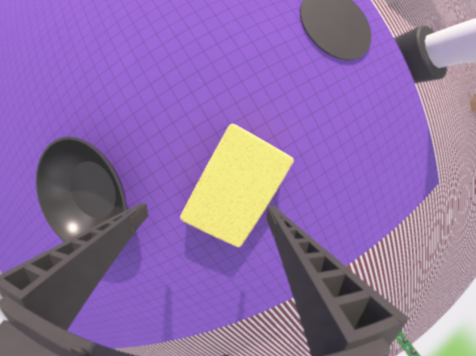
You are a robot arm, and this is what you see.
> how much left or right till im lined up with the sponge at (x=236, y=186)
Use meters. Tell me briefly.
Probably 0.023 meters to the right.
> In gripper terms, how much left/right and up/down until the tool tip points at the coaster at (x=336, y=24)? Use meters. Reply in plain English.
0.144 meters to the right and 0.189 meters up to line up with the coaster at (x=336, y=24).
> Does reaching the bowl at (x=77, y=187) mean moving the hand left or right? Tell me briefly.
My answer: left.
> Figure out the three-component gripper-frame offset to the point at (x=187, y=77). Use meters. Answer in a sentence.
Shift 0.027 meters to the left, 0.112 meters up and 0.079 meters forward.
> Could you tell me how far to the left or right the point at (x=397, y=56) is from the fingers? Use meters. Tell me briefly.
Should be 0.251 meters to the right.
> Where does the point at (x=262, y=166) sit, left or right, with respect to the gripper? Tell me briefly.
Should be right.
